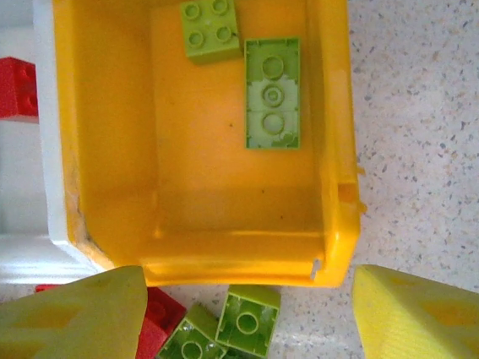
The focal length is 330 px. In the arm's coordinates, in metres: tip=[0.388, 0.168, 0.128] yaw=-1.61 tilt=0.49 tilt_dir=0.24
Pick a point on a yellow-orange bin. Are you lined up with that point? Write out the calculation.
Yellow-orange bin: pixel (225, 245)
Going straight down, the gripper lands at: (274, 217)
Offset right in the picture: about -0.025 m
Offset up in the picture: about -0.011 m
Picture right, in the arm's axes = (cos(yaw), sin(yaw)) = (cos(-1.61), sin(-1.61)) = (-0.039, -0.999)
Picture up, in the arm's axes = (-sin(yaw), cos(yaw)) = (0.999, -0.039)
Move = offset right * picture right + offset up * picture up = -0.025 * (-0.039, -0.999) + (-0.011) * (0.999, -0.039) = (-0.010, 0.025) m
Target = tip + move = (0.388, 0.168) + (-0.010, 0.025) = (0.378, 0.193) m
Length of the move = sqrt((-0.010)^2 + 0.025^2) = 0.027 m
Lined up (within 0.02 m)? 0.027 >= 0.02, so no
